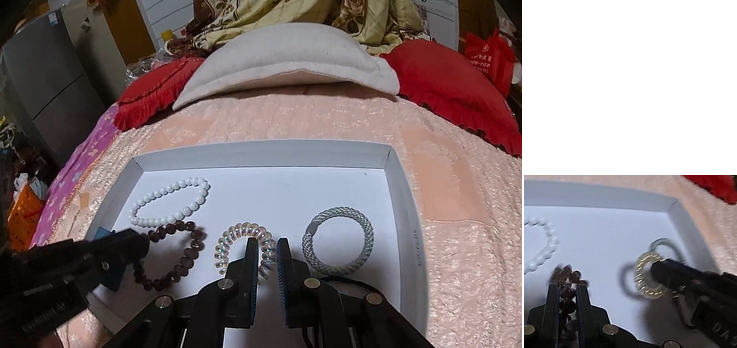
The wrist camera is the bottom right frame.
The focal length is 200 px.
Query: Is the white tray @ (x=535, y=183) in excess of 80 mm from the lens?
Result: yes
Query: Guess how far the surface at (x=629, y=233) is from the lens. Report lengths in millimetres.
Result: About 245 mm from the camera.
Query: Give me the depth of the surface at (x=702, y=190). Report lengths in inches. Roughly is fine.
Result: Maybe 19 in.
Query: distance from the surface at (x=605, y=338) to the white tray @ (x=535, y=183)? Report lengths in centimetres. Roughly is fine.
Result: Somewhere around 17 cm.
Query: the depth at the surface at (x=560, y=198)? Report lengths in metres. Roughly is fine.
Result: Close to 0.21 m.
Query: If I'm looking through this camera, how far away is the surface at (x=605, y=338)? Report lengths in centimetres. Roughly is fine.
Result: The surface at (x=605, y=338) sits about 8 cm away.
